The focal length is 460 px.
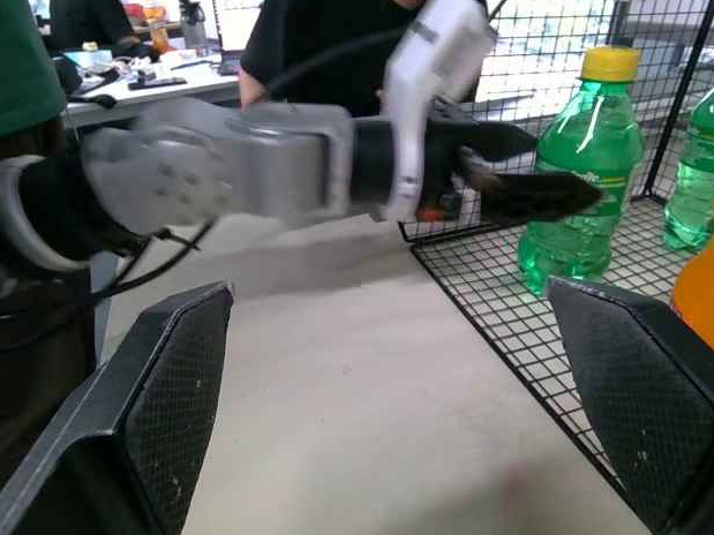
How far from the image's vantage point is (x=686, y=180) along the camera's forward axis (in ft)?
1.13

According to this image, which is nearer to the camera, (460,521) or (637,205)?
(460,521)

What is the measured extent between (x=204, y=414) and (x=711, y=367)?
3.14 inches

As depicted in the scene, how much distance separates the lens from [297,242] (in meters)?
0.40

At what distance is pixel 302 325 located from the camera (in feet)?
1.00

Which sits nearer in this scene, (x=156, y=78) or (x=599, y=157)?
(x=599, y=157)

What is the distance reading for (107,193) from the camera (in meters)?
0.23

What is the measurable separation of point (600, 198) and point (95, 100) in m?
1.24

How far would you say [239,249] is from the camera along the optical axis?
1.292 ft

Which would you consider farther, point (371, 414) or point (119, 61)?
point (119, 61)

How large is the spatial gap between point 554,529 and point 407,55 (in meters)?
0.22

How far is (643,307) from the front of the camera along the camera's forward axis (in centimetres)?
7.5

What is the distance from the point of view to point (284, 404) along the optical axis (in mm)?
250

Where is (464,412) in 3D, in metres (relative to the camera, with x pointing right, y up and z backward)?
(0.057, -0.077, -0.241)

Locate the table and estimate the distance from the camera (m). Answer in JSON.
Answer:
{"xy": [327, 338], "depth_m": 0.294}

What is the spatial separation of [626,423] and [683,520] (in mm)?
15

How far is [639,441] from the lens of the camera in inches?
2.81

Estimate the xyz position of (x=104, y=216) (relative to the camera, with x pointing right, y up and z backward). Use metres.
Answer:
(-0.134, 0.027, -0.238)
